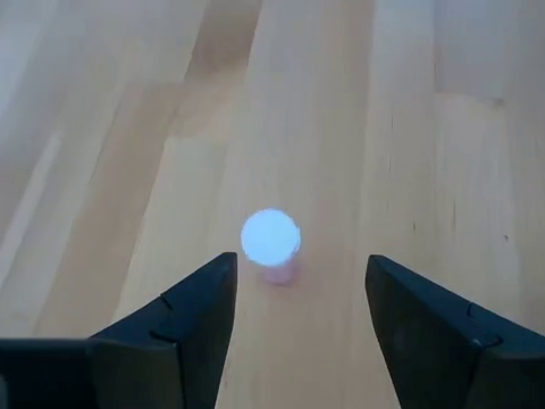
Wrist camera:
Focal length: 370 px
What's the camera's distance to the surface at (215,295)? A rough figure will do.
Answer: 8 cm.
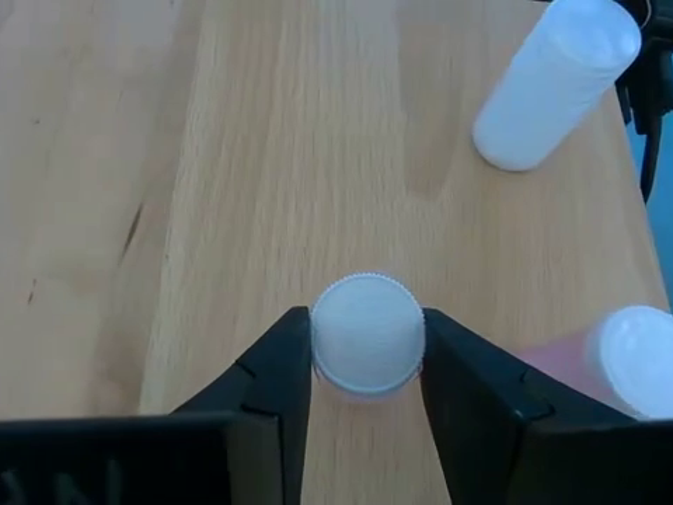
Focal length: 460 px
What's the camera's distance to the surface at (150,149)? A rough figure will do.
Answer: 23 cm.
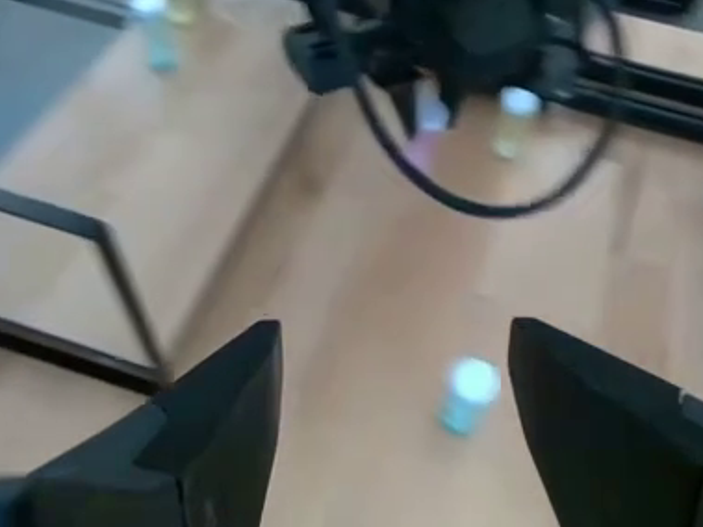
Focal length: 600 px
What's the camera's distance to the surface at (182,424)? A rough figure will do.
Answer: 7 cm.
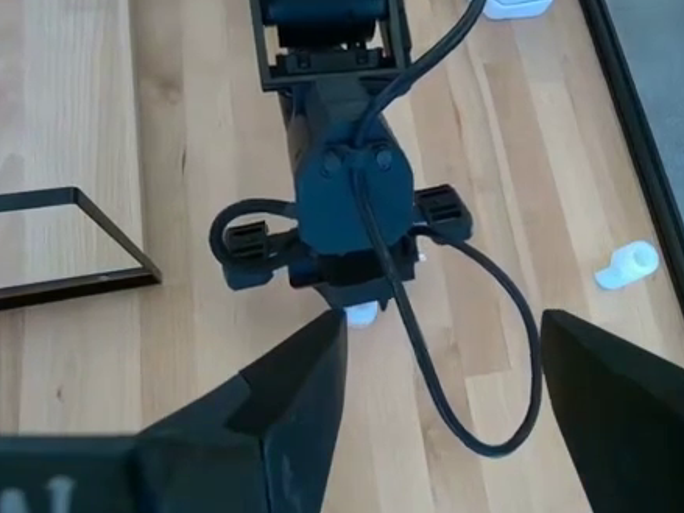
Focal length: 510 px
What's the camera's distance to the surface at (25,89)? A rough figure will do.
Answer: 48 cm.
